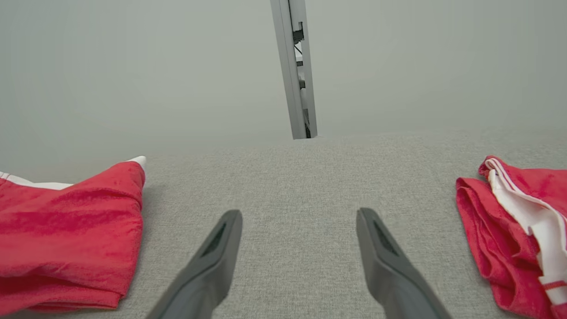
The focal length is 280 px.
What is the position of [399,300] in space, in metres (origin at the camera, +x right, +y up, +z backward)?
(0.029, -0.035, -0.069)

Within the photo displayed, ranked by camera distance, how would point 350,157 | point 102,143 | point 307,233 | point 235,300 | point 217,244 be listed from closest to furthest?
1. point 217,244
2. point 235,300
3. point 307,233
4. point 350,157
5. point 102,143

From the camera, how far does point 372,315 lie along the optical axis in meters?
0.17

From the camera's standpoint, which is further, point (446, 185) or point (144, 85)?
point (144, 85)

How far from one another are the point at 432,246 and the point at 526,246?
2.25 inches

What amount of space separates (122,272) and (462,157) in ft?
1.15

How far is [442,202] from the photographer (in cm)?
24.9

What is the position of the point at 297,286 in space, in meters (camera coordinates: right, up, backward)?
(0.010, -0.090, -0.197)

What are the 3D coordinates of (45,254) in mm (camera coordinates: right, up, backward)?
(-172, -69, -206)

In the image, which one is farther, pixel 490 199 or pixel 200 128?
pixel 200 128

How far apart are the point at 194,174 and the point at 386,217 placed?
9.42 inches

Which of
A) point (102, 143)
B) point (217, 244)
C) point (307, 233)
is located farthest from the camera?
point (102, 143)

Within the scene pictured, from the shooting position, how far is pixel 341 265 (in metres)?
0.21

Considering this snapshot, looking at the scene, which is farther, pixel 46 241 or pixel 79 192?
pixel 79 192

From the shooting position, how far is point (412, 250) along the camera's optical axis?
20.9 cm

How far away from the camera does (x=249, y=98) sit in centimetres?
68.1

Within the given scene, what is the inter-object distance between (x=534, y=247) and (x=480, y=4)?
53.8cm

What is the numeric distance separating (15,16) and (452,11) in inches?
36.69

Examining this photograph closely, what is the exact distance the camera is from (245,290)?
0.663 feet

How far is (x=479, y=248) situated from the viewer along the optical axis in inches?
7.63

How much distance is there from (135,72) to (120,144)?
0.21m

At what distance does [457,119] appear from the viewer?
2.098ft

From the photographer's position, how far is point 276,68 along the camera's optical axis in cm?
64.3
